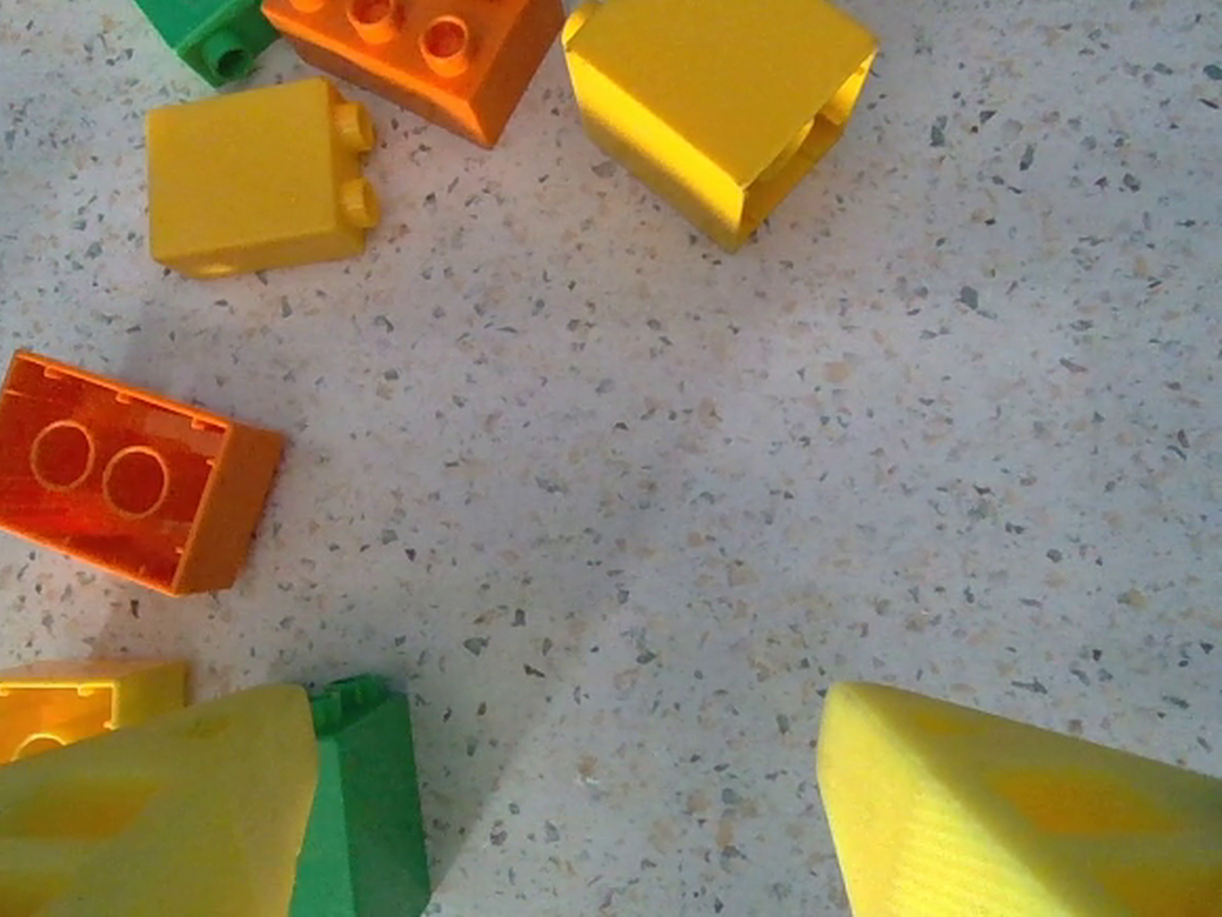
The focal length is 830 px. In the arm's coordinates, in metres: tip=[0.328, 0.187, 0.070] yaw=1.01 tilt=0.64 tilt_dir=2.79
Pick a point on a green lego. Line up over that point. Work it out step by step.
Green lego: pixel (356, 802)
Where the gripper would land: (612, 661)
Offset right in the image ≈ -0.038 m
Offset up in the image ≈ -0.019 m
Image right, in the arm's axes = (cos(yaw), sin(yaw)) = (cos(1.01), sin(1.01)) = (0.532, 0.847)
Image up, in the arm's axes = (-sin(yaw), cos(yaw)) = (-0.847, 0.532)
Move = offset right × image right + offset up × image up = -0.038 × (0.532, 0.847) + (-0.019) × (-0.847, 0.532) = (-0.004, -0.042) m
Goal = tip + move = (0.328, 0.187) + (-0.004, -0.042) = (0.324, 0.145) m
Length of the move = √((-0.004)² + (-0.042)²) = 0.042 m
Already lined up (within 0.02 m)? 0.042 ≥ 0.02, so no
